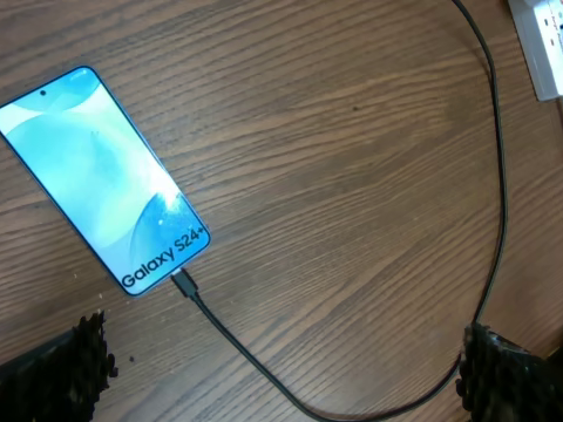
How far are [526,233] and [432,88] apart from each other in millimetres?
202

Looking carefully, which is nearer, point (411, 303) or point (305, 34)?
point (305, 34)

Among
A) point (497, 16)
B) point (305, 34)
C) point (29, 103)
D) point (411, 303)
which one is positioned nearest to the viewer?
point (29, 103)

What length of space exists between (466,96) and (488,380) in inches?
14.97

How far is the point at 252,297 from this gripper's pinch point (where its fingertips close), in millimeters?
228

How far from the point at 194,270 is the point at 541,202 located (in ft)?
1.31

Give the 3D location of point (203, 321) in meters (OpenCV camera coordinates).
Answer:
(-0.062, 0.088, 0.305)

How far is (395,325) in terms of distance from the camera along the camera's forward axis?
36.8 cm

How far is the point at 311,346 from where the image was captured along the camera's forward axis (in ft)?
1.10

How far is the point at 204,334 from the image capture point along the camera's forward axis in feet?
1.00

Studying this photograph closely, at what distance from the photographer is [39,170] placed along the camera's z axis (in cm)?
26.1

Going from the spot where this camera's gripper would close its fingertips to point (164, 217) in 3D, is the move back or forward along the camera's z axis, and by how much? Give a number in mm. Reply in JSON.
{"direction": "forward", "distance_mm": 192}

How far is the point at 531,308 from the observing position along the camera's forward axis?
43.2 centimetres

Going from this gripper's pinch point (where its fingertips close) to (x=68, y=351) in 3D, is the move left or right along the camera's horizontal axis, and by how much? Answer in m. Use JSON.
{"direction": "left", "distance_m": 0.046}

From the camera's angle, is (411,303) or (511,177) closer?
(411,303)

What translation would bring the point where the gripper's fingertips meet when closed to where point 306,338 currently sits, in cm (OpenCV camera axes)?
(2.2, 7.8, 24.0)

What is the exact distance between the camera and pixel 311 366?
0.34 m

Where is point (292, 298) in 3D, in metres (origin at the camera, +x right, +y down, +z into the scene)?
(0.010, 0.076, 0.331)

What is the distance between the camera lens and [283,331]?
0.33m

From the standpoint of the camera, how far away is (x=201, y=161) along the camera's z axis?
304 mm

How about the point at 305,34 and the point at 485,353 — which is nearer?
the point at 485,353

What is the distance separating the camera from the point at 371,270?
35.8 centimetres

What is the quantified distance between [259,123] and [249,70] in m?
0.04

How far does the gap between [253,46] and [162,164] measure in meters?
0.13

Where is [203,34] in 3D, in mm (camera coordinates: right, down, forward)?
(-62, -141, 305)

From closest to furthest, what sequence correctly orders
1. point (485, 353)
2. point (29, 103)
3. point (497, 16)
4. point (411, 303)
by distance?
point (485, 353) < point (29, 103) < point (411, 303) < point (497, 16)

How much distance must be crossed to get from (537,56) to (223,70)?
0.35 meters
